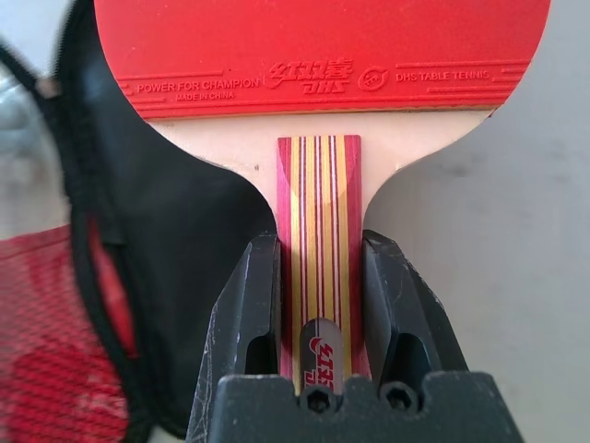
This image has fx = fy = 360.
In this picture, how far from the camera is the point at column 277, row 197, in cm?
Maybe 10.7cm.
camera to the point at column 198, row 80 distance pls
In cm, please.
The camera is 10.7cm from the point at column 198, row 80.
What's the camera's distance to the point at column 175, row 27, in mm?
I'd estimate 104mm.
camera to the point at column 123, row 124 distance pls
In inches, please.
About 8.2in from the camera.
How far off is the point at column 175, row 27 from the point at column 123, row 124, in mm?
~122mm
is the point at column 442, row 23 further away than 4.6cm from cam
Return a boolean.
True
